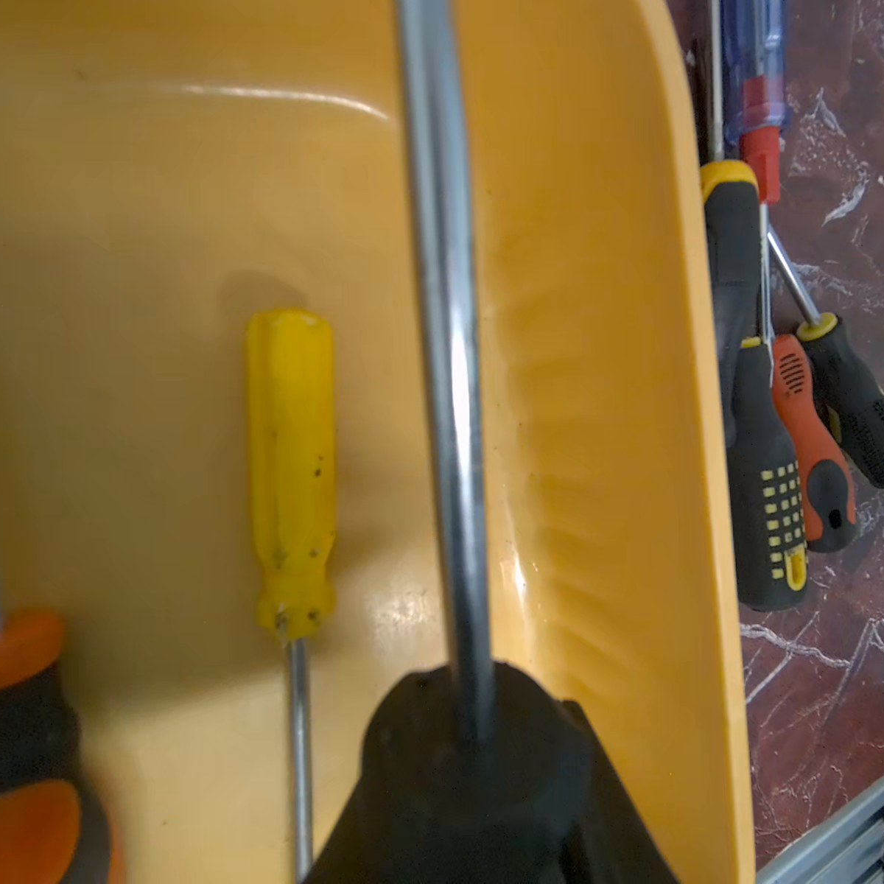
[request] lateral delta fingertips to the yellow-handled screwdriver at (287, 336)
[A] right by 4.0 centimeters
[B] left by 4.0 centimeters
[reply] [B] left by 4.0 centimeters
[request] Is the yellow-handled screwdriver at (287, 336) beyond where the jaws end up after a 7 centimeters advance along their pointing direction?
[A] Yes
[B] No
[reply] [B] No
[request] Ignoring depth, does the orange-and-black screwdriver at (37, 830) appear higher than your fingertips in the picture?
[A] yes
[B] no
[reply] [B] no
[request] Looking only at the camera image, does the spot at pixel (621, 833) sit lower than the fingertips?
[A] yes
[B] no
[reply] [A] yes
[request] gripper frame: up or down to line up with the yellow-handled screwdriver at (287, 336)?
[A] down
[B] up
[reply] [B] up
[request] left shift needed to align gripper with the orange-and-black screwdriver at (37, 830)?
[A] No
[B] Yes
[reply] [B] Yes
